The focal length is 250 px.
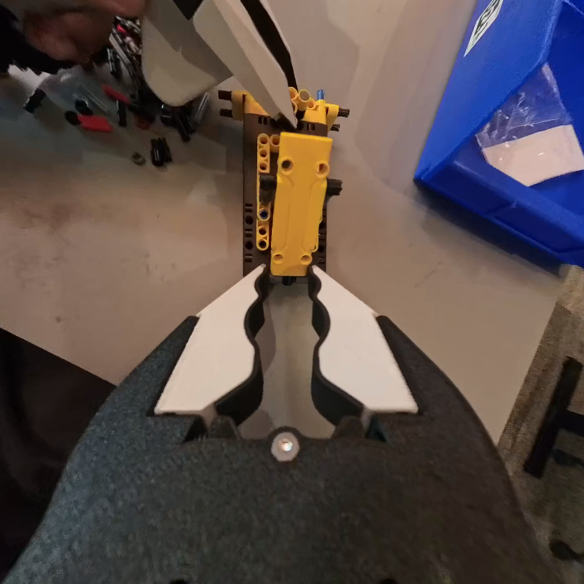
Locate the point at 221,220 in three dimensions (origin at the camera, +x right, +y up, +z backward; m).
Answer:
(-0.052, 0.052, -0.181)

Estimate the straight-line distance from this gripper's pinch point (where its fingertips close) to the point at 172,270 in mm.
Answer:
86

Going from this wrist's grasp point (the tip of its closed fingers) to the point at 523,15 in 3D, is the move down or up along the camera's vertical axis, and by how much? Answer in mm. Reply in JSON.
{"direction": "up", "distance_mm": 147}

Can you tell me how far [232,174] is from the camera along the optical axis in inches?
7.26

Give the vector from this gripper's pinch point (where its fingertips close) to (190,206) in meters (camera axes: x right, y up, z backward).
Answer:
(-0.073, 0.047, -0.025)

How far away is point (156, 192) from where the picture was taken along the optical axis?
0.568 feet

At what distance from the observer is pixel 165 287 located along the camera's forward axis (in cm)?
17.1

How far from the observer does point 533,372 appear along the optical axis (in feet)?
3.659

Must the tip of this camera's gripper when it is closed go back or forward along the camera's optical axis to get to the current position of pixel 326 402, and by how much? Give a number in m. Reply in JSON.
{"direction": "back", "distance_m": 0.079}

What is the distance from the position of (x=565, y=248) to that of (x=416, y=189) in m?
0.124

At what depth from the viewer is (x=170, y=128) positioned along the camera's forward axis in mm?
177

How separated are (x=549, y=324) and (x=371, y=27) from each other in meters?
1.525

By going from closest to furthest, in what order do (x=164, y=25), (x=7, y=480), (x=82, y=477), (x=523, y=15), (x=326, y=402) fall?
(x=82, y=477), (x=326, y=402), (x=164, y=25), (x=523, y=15), (x=7, y=480)

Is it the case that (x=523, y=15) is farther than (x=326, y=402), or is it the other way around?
(x=523, y=15)

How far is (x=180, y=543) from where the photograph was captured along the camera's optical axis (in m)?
0.040

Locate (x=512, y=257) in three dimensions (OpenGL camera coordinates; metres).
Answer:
(0.207, 0.032, -0.230)

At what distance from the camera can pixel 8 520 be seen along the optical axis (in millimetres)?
223

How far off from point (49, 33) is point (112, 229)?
97 millimetres

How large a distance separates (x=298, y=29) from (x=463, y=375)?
12.64 inches

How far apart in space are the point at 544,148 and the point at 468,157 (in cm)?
14.4

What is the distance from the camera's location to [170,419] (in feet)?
0.200

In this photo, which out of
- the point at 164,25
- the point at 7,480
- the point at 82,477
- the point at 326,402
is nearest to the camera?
the point at 82,477

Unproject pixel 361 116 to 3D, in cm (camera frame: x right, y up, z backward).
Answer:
(5.9, 14.9, -20.7)

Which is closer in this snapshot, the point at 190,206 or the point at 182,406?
the point at 182,406

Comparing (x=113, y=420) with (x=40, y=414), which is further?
(x=40, y=414)

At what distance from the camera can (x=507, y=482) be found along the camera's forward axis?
0.050m

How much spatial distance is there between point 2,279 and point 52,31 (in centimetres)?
14.0
